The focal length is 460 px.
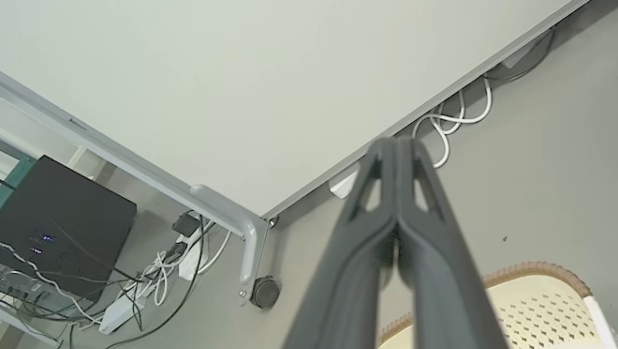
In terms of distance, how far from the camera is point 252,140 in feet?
3.144

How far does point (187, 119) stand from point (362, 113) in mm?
335

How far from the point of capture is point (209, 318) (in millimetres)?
1231

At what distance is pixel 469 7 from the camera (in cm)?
69.9

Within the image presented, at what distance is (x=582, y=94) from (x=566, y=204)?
7.60 inches

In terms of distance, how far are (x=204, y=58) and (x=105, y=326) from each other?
1212mm

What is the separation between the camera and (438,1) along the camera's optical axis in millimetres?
699

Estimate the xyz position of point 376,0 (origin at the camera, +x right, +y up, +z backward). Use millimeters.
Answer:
(106, 280, -712)

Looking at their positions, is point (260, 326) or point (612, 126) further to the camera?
point (260, 326)

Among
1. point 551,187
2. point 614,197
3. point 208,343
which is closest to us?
point 614,197

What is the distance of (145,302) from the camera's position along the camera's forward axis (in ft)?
5.241

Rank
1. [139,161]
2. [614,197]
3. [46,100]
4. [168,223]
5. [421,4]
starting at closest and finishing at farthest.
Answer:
[614,197], [421,4], [46,100], [139,161], [168,223]

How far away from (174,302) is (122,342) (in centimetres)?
27.6

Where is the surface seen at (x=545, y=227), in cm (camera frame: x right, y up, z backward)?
(32.6, -7.7, -59.8)

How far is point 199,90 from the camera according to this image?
0.878m

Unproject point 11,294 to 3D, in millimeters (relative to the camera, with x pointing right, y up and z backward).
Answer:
(-1011, -405, -1808)

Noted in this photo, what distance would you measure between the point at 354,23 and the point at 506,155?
33.6cm

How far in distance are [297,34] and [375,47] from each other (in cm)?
13.3

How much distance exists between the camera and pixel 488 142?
766 millimetres

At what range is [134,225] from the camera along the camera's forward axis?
2.214 meters

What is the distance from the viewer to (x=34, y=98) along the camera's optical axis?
36.52 inches

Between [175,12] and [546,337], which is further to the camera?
[175,12]

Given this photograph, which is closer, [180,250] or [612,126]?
[612,126]
